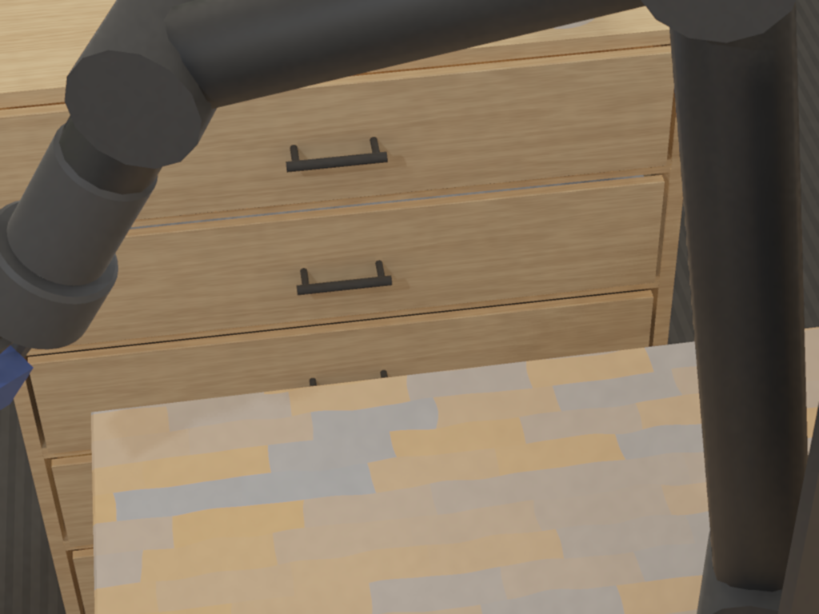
At what distance from the camera does the spot at (619, 185) appear (inches)? Roughly is fine. Reply in plain English.
Answer: 74 inches from the camera.
Please identify which of the spot at (366, 408) and the spot at (722, 565) is nearest the camera. Reply in plain English.
Answer: It looks like the spot at (722, 565) is nearer.
Need to know if the spot at (425, 211) is further from the camera than the spot at (241, 44). Yes or no?
Answer: Yes
Is the gap between the camera and the spot at (707, 554) smaller than 70 inches? Yes or no?
Answer: Yes
distance from camera to the spot at (258, 69) (inches)? Roughly is fine. Reply in plain English.
Answer: Somewhere near 35 inches.
The spot at (241, 44) from the spot at (619, 185), distance (inches)? Roughly is fine. Reply in plain English.
Answer: I get 41 inches.
distance the spot at (707, 554) and the spot at (366, 408)
I need it in inches. Roughly is fine. Reply in plain English.
Answer: Roughly 13 inches.
